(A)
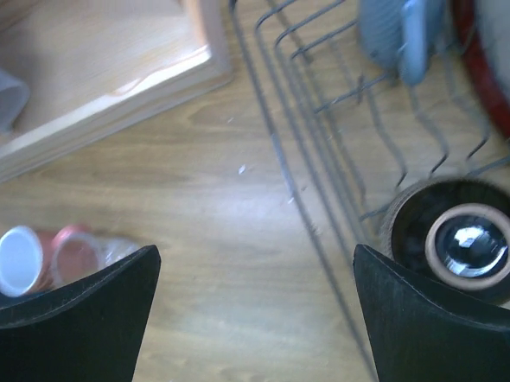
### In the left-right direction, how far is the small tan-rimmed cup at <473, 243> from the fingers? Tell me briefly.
Roughly 14.0 centimeters right for the small tan-rimmed cup at <473, 243>.

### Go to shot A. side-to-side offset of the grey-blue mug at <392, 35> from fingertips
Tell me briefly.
Maybe 10.2 centimeters right.

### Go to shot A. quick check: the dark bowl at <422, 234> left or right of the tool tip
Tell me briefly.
Right, I think.

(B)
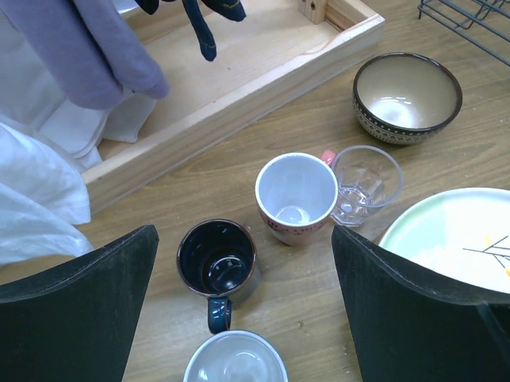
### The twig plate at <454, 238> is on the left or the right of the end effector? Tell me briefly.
Right for the twig plate at <454, 238>.

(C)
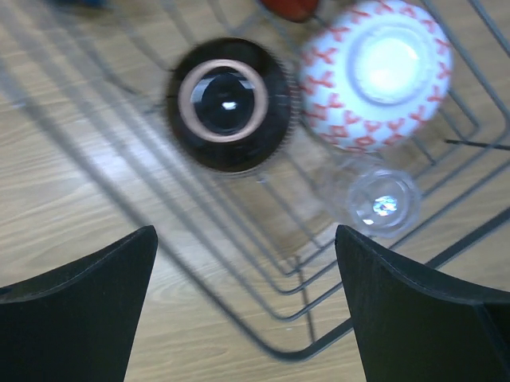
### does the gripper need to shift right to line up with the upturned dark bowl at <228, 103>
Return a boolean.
false

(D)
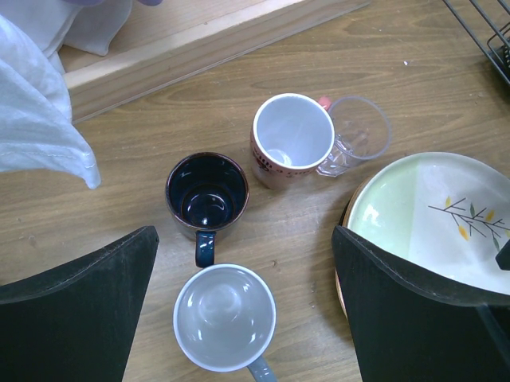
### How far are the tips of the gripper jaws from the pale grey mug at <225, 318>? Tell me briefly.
The gap is 16.0 centimeters.

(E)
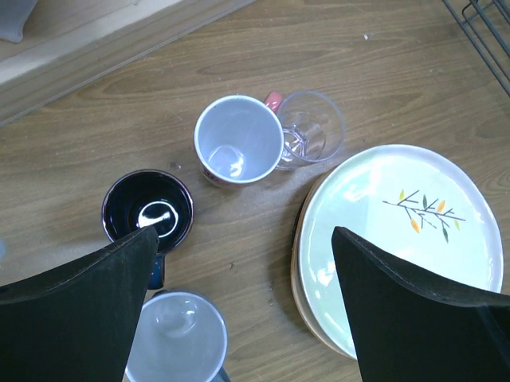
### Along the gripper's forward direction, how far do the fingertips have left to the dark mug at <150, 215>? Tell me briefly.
Approx. 8.7 centimeters.

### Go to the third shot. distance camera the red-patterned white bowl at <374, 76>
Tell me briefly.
20.1 centimeters, roughly.

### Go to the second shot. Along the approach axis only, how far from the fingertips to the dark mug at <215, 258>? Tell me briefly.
Close to 6.8 centimeters.

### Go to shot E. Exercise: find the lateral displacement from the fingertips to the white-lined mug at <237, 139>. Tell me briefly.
1.2 centimeters left, roughly.

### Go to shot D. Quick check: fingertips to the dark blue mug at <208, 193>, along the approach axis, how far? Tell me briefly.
Roughly 11.4 centimeters ahead of the tips.

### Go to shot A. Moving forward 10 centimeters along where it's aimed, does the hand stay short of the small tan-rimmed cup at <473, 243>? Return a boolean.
false

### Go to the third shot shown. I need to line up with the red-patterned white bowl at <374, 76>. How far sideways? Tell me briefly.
Estimate: 8.3 centimeters right.

